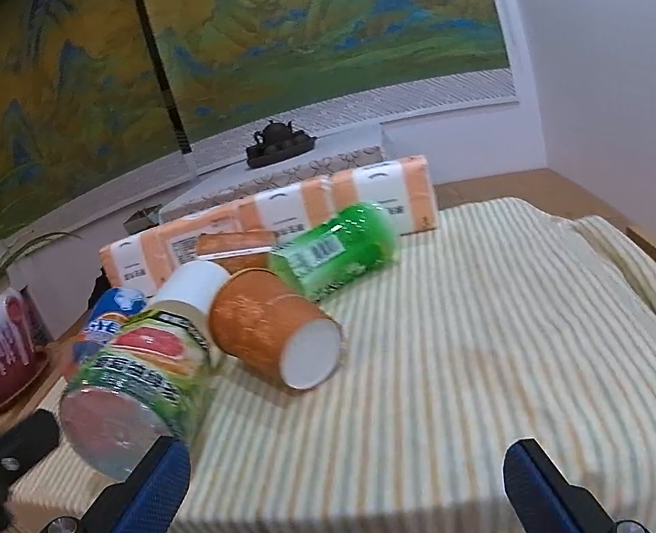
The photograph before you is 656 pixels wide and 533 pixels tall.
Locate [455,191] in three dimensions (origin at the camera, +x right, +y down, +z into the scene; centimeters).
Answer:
(52.8, -32.4, 169.9)

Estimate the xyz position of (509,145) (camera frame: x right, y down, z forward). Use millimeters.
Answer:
(793, -562, 1715)

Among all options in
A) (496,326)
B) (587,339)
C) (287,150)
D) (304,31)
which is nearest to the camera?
(587,339)

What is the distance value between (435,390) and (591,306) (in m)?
0.14

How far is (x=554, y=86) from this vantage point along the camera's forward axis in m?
1.39

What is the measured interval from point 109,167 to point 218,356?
1961mm

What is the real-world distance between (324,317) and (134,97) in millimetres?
1949

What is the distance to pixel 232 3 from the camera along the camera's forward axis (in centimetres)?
157.0

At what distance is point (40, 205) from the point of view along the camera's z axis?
79.90 inches

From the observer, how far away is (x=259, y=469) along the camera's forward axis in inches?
8.75

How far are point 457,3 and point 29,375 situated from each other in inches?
73.96

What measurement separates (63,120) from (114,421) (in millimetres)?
2237

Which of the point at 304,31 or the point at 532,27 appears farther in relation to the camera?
the point at 304,31

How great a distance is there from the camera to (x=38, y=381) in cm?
47.5

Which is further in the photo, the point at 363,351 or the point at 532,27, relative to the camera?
the point at 532,27

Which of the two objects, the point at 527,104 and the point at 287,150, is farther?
the point at 527,104

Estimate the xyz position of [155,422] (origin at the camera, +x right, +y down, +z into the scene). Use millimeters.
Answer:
(-94, 82, 204)

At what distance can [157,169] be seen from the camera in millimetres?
1892

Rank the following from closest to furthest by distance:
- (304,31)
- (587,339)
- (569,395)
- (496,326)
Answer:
(569,395)
(587,339)
(496,326)
(304,31)

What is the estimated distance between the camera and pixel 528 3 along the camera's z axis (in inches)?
52.37

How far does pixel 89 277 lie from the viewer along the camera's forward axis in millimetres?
2187

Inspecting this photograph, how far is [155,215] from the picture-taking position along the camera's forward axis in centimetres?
186.3

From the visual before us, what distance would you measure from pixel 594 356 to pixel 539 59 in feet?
5.49
